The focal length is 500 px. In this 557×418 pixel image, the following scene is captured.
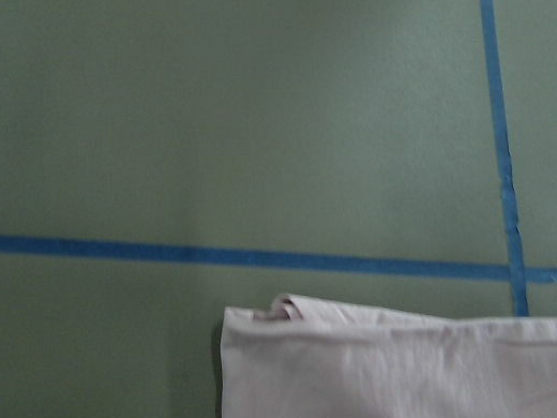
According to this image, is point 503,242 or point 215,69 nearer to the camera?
point 503,242

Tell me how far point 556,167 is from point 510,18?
117 millimetres

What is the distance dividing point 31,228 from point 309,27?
0.729ft

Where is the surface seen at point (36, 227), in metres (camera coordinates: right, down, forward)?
(-0.141, 0.011, 0.293)

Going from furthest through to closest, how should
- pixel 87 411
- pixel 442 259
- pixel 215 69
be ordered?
pixel 215 69 → pixel 442 259 → pixel 87 411

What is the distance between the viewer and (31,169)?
30.3 cm

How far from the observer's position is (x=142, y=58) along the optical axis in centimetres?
33.1

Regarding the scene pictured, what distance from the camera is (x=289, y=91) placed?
332 mm

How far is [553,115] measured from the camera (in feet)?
1.123

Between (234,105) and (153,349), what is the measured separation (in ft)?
0.522

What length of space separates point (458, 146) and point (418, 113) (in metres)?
0.035

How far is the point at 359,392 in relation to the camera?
27.4cm

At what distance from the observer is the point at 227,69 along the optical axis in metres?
0.333

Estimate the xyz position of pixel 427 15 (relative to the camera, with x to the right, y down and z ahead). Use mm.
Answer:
(107, -139, 359)

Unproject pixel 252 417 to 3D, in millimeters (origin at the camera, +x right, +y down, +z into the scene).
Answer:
(-14, 113, 267)

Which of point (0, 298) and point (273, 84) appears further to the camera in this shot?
point (273, 84)

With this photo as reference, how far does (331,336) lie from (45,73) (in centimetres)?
24.3

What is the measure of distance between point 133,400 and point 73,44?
8.94 inches

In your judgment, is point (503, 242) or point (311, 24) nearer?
point (503, 242)

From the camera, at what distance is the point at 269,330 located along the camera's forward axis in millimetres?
277

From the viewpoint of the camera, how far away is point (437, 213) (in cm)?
31.4

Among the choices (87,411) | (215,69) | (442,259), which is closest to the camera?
(87,411)

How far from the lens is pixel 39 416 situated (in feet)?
0.862
